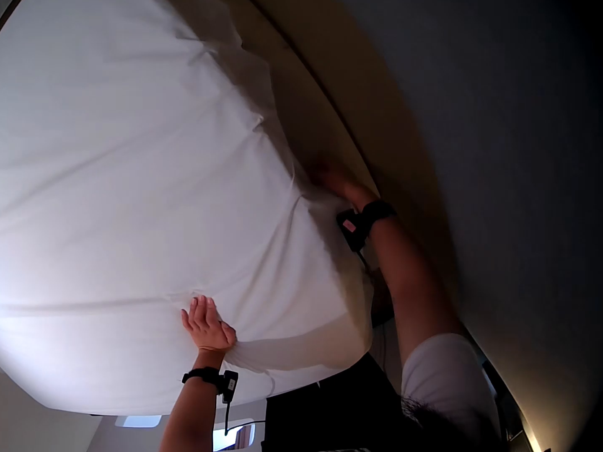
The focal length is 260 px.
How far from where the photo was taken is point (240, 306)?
43.2 centimetres

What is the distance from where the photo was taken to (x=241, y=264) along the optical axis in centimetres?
38.8

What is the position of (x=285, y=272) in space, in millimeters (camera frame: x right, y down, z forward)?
(-24, 75, 407)

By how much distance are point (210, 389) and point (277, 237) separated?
307 mm

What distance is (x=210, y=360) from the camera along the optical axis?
1.500 ft

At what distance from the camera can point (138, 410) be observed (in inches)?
23.72

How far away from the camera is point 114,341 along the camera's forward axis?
0.45 metres

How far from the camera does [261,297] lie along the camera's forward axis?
423mm

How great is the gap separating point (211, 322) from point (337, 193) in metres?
0.34

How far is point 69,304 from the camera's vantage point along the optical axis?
39.5 centimetres

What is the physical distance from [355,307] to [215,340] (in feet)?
0.91

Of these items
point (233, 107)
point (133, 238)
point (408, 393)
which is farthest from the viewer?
point (133, 238)

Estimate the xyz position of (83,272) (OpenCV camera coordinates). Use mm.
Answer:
(-425, 98, 367)

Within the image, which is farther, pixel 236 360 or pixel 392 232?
pixel 236 360

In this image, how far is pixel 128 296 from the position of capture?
15.84 inches

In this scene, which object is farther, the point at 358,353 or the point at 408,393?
the point at 358,353

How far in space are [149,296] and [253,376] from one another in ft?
1.04

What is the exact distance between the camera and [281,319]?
0.45m

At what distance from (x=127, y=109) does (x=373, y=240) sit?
1.424ft

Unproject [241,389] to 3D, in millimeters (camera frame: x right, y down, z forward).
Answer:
(-129, 412, 539)

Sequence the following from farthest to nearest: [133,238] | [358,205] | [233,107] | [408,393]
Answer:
[358,205] > [133,238] > [233,107] > [408,393]

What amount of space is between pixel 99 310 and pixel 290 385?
1.547 feet

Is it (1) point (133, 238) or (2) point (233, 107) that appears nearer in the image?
(2) point (233, 107)
